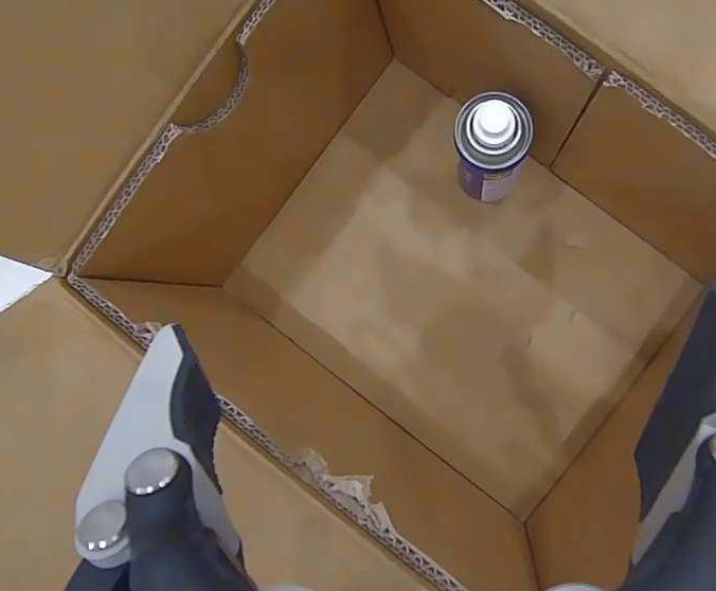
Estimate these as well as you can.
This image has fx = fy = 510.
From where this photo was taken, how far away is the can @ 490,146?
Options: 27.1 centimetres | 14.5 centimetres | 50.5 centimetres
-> 27.1 centimetres
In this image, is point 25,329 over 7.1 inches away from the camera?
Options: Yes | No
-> Yes
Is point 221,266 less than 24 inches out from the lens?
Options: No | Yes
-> Yes
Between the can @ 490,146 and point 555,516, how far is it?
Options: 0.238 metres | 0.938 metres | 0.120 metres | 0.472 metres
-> 0.238 metres
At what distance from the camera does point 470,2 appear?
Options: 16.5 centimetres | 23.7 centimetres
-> 23.7 centimetres
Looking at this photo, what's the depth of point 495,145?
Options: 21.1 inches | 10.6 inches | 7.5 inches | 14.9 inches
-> 10.6 inches
